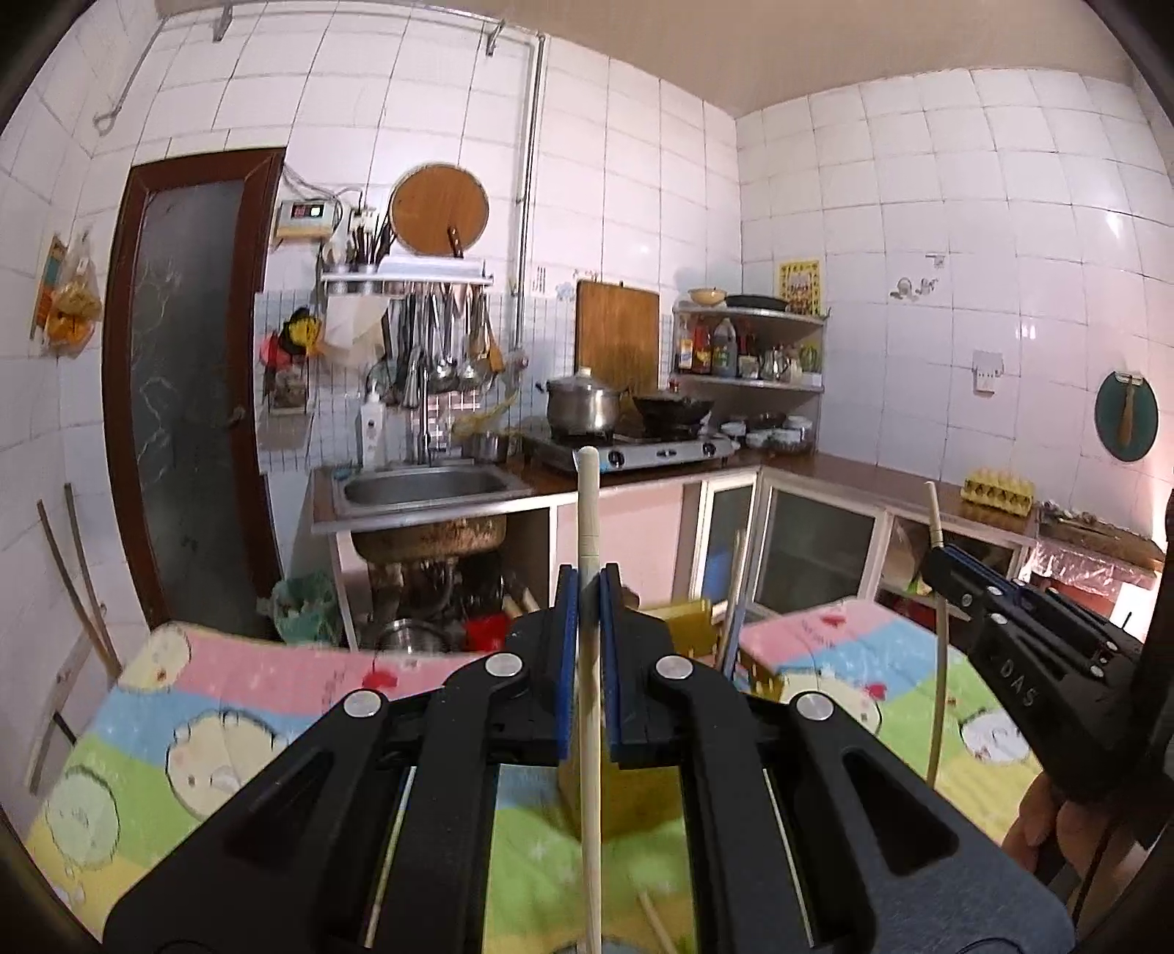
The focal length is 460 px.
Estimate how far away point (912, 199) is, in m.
1.370
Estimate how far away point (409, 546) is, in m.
1.070
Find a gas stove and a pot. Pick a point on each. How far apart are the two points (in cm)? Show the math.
Gas stove: pixel (625, 452), depth ≈ 138.6 cm
Pot: pixel (580, 405), depth ≈ 140.8 cm
Gap in the image plane ≈ 20.1 cm
Depth gap = 140.8 − 138.6 = 2.2 cm
Distance = √(gap in the image plane² + depth gap²) = √(20.1² + 2.2²) = 20.2 cm
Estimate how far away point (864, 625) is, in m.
0.520
